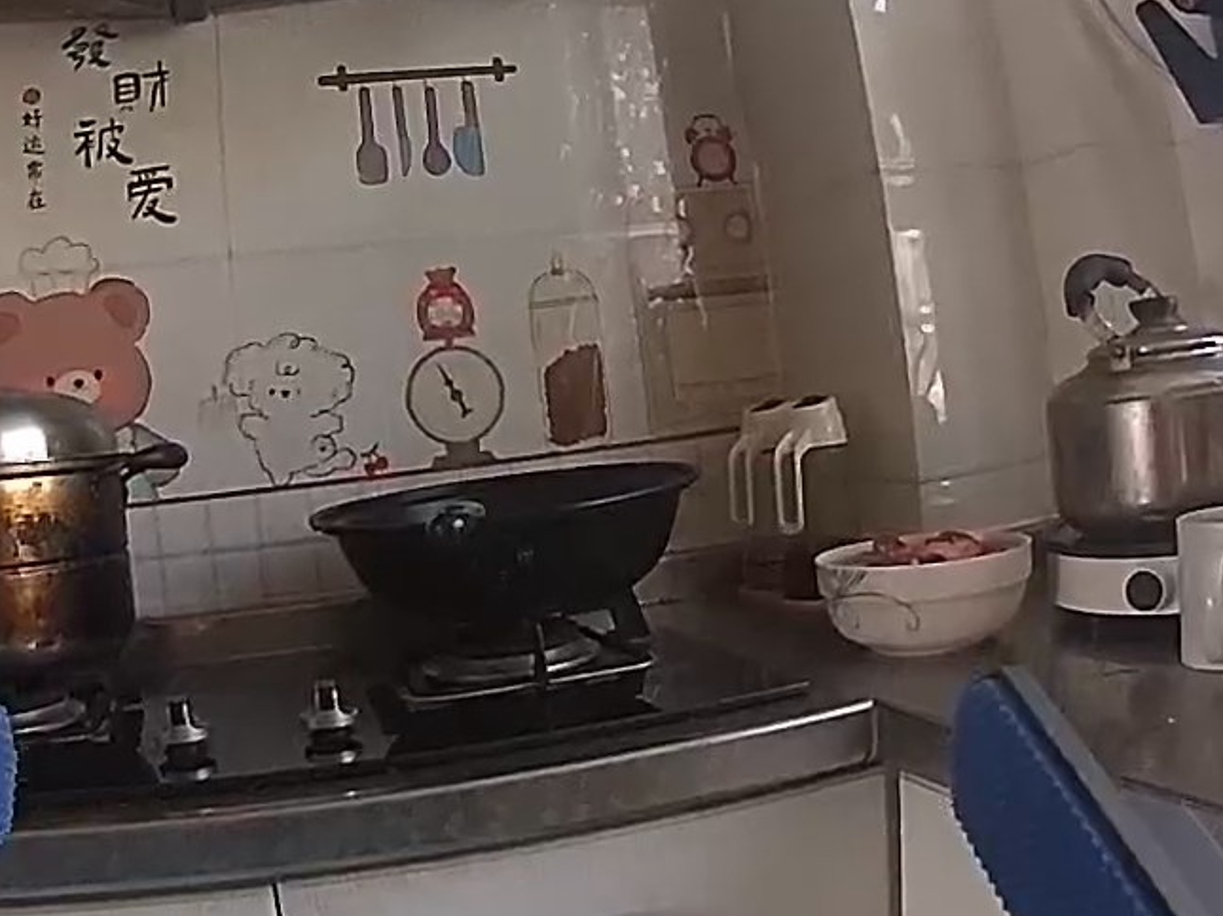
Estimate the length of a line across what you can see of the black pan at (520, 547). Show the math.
Physical size: about 24.8 cm
Edges: (356, 575), (671, 524)
Size in the image = sqrt((671 - 356)^2 + (575 - 524)^2) = 319 px
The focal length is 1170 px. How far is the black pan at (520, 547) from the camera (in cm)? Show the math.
Depth = focal length * physical size / size in the image = 1170 * 24.8 / 319 = 91.0 cm
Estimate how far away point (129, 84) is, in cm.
118.1
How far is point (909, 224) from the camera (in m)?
1.067
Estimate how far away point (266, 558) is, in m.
1.173
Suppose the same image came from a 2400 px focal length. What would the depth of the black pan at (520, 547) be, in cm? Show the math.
Depth = focal length * physical size / size in the image = 2400 * 24.8 / 319 = 186.6 cm
